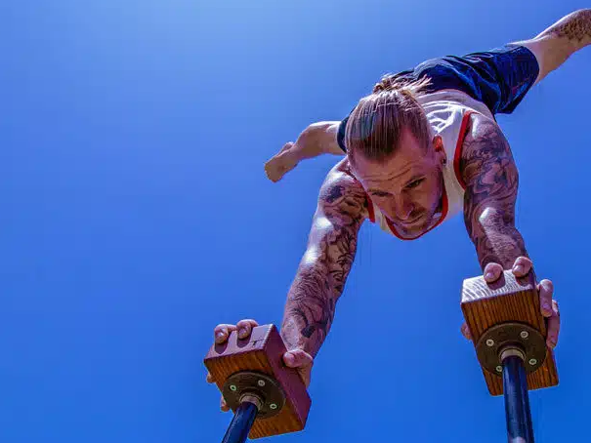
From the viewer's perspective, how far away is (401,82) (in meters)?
4.14

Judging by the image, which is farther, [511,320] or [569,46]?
[569,46]

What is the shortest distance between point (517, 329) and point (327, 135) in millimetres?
4101

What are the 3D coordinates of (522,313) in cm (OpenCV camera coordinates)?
(76, 31, 210)

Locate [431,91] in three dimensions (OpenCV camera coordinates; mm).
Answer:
(968, -937, 4539)

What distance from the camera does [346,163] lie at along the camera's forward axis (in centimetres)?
422

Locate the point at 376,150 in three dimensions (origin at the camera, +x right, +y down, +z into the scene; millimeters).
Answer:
(398, -348, 3152)

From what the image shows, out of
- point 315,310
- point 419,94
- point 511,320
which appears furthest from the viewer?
point 419,94

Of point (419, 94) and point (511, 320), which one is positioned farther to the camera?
point (419, 94)

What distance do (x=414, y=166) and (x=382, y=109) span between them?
33 centimetres

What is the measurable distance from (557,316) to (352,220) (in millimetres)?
1744

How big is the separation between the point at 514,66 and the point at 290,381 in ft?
14.3

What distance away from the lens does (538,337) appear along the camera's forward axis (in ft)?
7.03

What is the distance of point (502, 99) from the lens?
545cm

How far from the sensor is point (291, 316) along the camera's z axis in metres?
3.06

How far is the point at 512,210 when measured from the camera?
10.5 feet

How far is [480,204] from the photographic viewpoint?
10.7 feet

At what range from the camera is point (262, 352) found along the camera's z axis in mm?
2249

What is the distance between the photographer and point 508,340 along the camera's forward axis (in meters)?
2.17

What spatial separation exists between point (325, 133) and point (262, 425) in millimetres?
3926

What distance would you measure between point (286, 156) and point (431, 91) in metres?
2.31

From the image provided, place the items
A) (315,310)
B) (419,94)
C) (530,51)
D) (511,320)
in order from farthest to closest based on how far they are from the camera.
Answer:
1. (530,51)
2. (419,94)
3. (315,310)
4. (511,320)

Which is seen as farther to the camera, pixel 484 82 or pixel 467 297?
pixel 484 82
